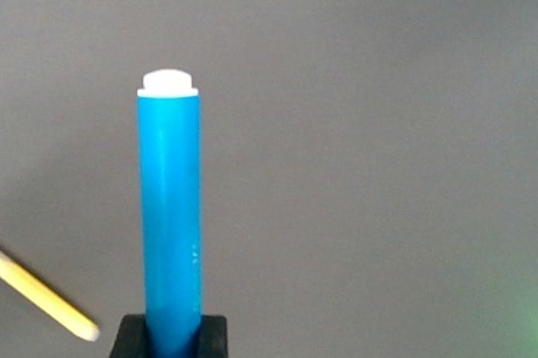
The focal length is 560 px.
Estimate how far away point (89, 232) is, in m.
0.455
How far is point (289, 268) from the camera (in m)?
0.492
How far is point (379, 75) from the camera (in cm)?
41.8
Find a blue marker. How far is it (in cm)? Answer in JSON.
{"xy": [168, 100], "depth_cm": 12.6}
